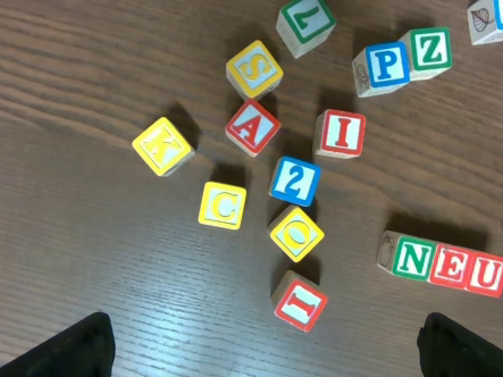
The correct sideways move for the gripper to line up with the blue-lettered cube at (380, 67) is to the right.
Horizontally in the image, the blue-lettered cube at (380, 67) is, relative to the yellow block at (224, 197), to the right.
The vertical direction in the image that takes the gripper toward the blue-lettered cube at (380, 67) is up.
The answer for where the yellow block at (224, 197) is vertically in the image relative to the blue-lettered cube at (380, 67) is down.
